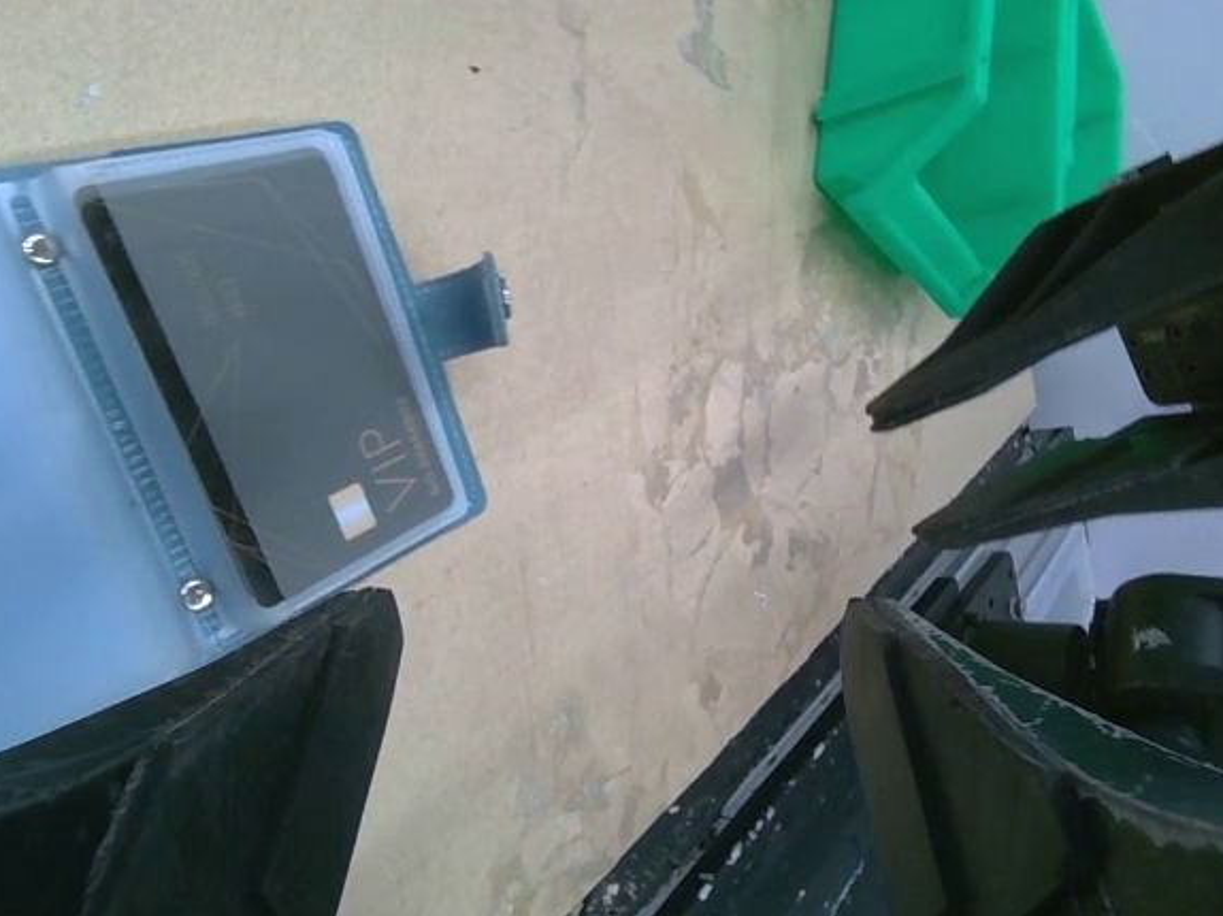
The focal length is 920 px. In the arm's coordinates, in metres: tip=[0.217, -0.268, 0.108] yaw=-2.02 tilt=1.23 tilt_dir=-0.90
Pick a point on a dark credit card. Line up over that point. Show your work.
Dark credit card: pixel (235, 260)
Going straight down, the gripper lands at: (291, 614)
Gap right in the image ≈ -0.029 m
Gap up in the image ≈ 0.072 m
Image right, in the arm's axes = (cos(yaw), sin(yaw)) = (cos(-2.02), sin(-2.02)) = (-0.434, -0.901)
Image up, in the arm's axes = (-sin(yaw), cos(yaw)) = (0.901, -0.434)
Move = gap right × image right + gap up × image up = -0.029 × (-0.434, -0.901) + 0.072 × (0.901, -0.434) = (0.077, -0.005) m
Goal = tip + move = (0.217, -0.268) + (0.077, -0.005) = (0.294, -0.273) m
Distance to move = √(0.077² + (-0.005)²) = 0.077 m
Lined up to begin with (within 0.02 m)? 0.077 ≥ 0.02, so no
